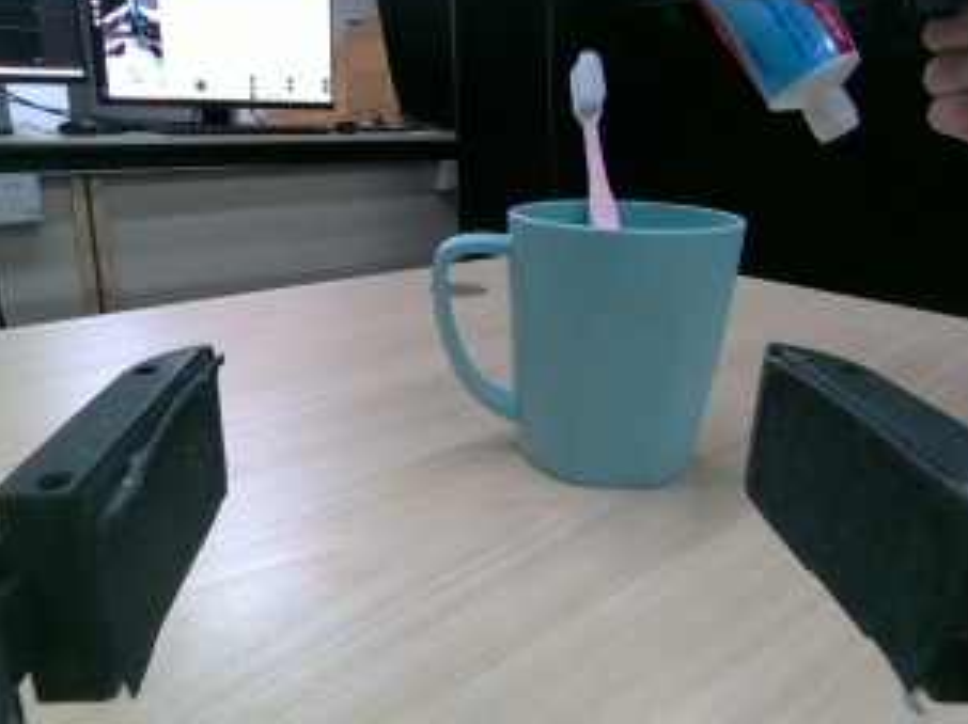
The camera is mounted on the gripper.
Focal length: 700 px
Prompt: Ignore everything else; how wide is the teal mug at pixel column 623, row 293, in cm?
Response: 10.5 centimetres

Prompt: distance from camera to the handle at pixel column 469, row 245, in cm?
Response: 27.0 centimetres

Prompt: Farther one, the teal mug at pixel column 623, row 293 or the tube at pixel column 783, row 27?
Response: The tube

